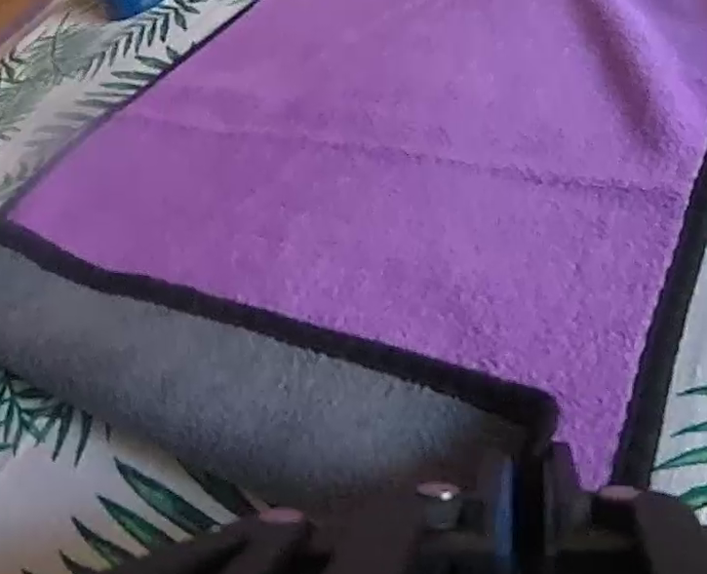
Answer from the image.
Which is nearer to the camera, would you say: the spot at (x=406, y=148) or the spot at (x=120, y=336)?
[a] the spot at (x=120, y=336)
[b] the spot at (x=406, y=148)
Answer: a
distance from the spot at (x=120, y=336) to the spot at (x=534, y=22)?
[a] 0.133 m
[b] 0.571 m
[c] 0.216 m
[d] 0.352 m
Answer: c
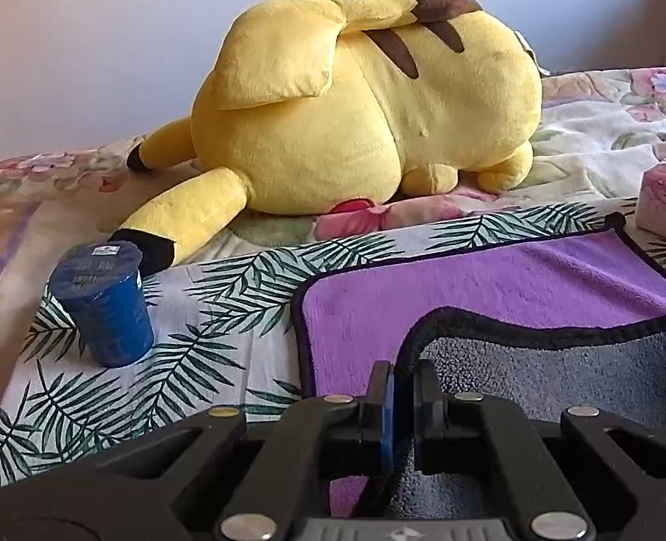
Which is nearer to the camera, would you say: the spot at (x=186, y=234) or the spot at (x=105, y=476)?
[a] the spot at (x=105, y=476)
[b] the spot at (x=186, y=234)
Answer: a
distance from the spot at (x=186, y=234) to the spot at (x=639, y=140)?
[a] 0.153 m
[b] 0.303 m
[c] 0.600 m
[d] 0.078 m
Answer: c
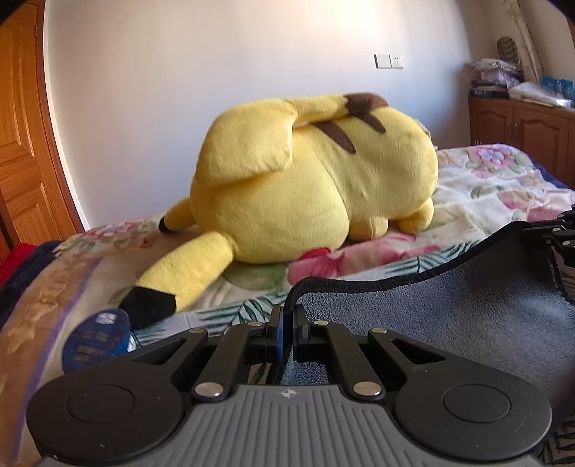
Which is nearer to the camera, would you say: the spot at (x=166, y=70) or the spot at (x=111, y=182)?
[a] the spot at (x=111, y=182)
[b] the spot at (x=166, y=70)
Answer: b
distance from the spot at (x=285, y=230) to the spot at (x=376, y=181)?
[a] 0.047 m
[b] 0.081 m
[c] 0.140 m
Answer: c
